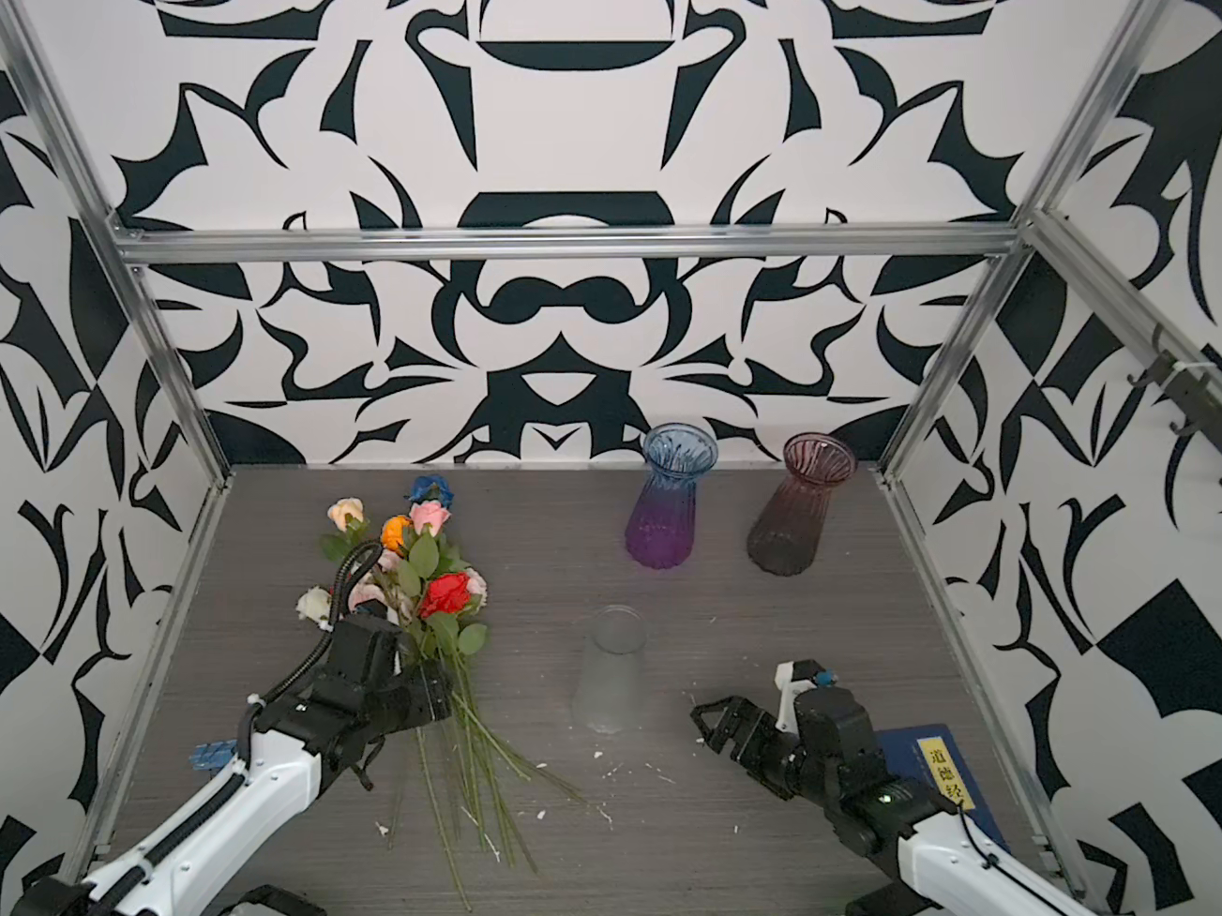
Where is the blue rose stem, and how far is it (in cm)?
(426, 488), 110.8 cm
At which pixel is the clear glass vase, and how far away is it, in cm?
(608, 698), 95.4 cm
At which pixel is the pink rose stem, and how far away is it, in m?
(427, 517), 1.041 m
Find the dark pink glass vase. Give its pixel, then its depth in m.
(786, 535), 1.050 m
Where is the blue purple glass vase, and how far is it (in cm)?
(662, 513), 110.5 cm
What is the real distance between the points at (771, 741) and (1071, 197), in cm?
78.8
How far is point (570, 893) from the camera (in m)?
0.814
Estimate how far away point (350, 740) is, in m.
0.621
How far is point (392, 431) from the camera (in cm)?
123.5
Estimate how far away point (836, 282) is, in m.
1.032
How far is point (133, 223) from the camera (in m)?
0.952
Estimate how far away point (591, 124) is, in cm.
86.1
